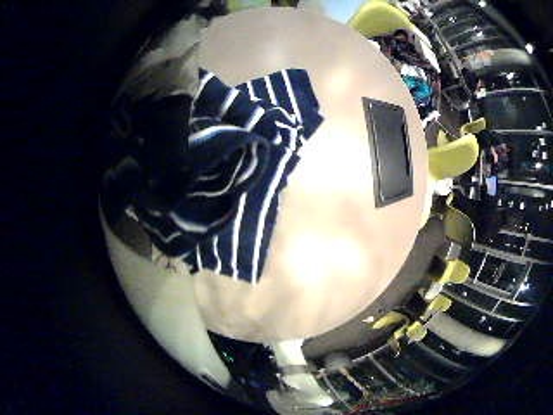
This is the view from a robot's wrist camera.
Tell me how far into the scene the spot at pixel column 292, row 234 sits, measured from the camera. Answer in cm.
19.2 cm
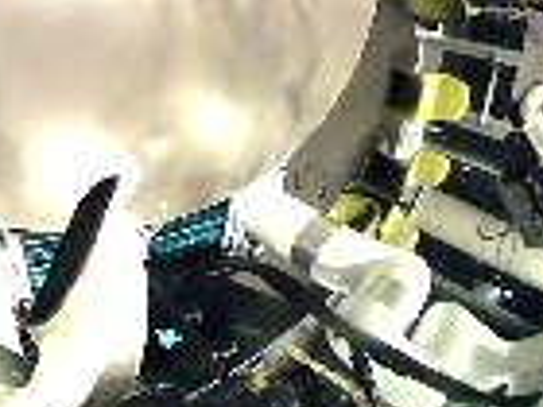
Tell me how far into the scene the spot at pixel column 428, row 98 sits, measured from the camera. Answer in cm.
274.8 cm
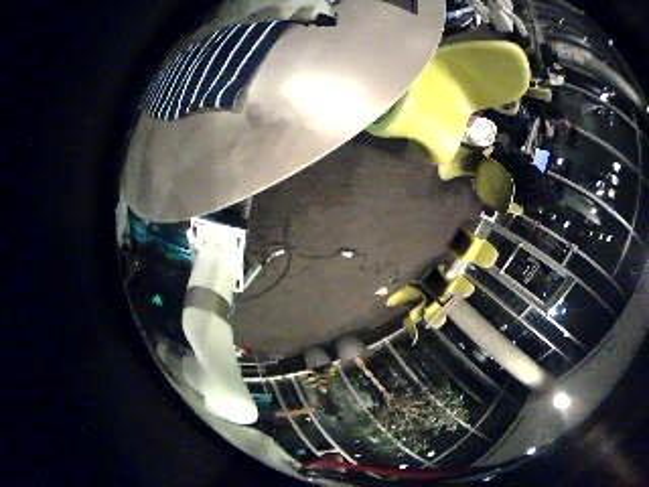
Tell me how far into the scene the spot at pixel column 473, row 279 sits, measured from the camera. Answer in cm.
311.1 cm
